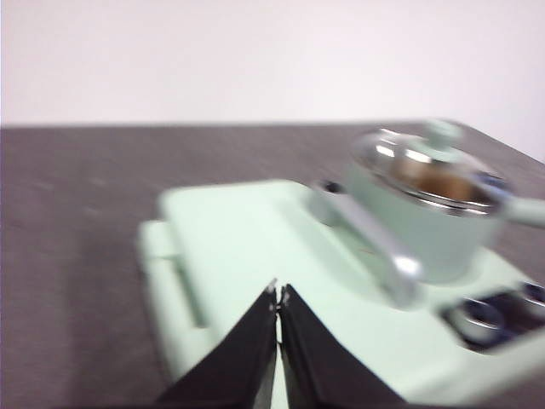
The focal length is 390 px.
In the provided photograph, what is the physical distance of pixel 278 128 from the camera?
816 millimetres

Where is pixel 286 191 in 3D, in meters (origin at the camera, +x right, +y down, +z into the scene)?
(0.008, -0.015, 0.414)

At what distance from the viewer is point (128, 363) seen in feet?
1.024

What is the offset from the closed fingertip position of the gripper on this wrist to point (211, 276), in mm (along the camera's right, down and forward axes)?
(-51, 24, 164)

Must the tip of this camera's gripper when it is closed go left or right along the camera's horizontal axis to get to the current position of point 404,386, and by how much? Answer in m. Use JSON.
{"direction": "right", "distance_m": 0.076}

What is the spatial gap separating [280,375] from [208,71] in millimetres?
600

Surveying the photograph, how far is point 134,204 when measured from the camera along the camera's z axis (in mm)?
498

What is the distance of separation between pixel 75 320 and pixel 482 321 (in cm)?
34.2

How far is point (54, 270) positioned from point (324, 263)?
265mm

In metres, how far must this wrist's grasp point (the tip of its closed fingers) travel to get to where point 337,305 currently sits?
0.168

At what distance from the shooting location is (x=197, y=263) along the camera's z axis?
0.979 feet

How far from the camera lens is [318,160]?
2.337ft

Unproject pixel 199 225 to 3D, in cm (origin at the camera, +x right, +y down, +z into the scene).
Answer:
(-6.9, 1.8, 33.8)

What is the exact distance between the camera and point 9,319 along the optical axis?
0.326 m

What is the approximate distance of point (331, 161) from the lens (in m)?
0.723

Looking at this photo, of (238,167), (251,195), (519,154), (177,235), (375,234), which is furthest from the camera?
(519,154)

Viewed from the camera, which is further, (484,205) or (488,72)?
(488,72)

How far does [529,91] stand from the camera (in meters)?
1.171

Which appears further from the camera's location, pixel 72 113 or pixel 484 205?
pixel 72 113

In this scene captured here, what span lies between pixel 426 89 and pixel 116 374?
93.3 centimetres

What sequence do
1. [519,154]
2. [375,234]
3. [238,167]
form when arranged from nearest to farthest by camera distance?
1. [375,234]
2. [238,167]
3. [519,154]

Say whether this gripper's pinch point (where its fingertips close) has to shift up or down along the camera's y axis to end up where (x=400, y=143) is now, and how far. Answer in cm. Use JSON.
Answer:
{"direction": "up", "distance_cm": 9.3}

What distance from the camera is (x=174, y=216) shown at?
0.345 metres

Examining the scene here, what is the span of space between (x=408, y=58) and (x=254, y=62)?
1.263ft

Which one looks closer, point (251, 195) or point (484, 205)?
point (484, 205)

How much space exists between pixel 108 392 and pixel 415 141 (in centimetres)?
35.2

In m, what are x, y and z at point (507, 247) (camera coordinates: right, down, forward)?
(0.338, 0.063, 0.574)
